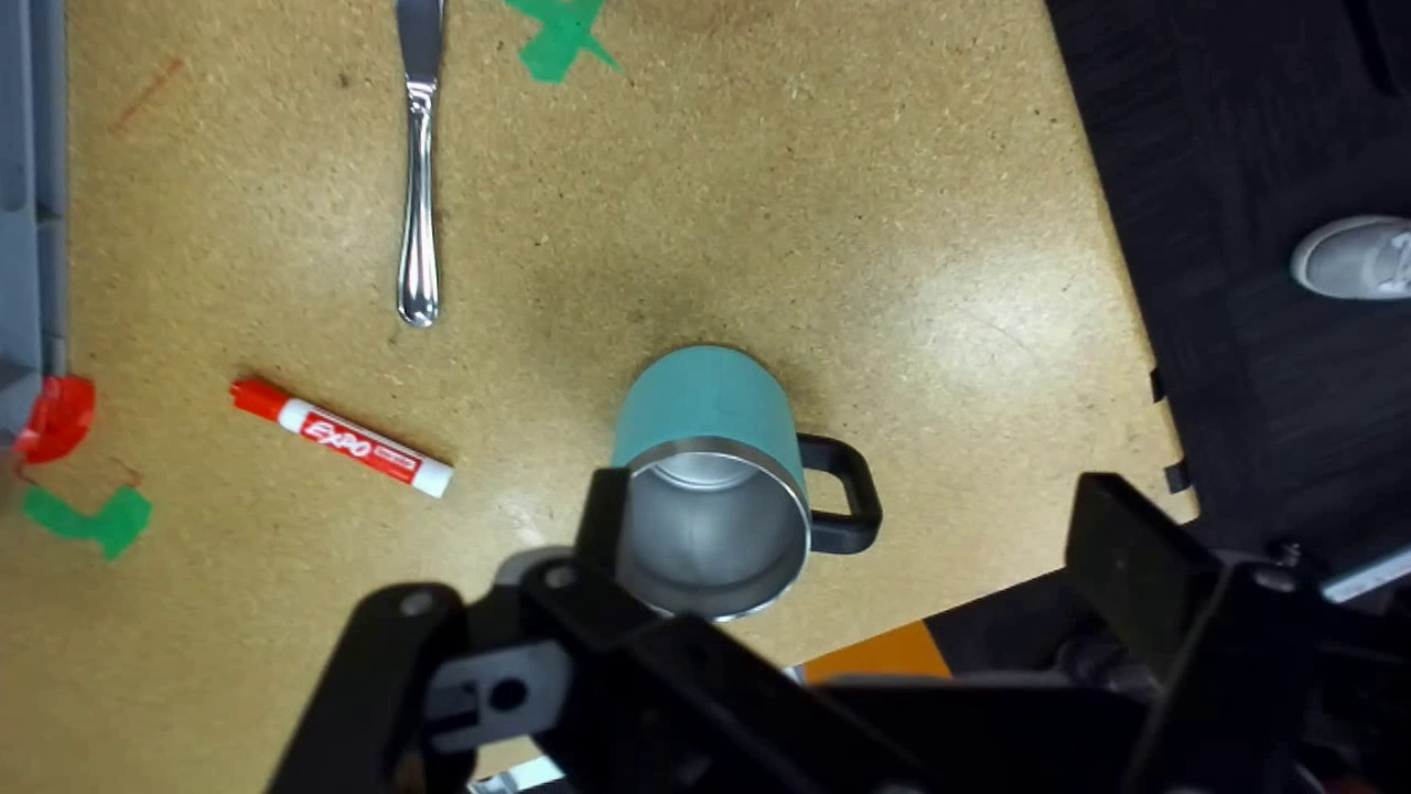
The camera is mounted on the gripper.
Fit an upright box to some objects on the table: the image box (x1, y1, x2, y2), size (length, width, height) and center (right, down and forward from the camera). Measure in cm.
1. red Expo marker: [230, 378, 453, 498]; [12.2, 1.8, 1.9]; [-20.1, 1.9, 45.6] cm

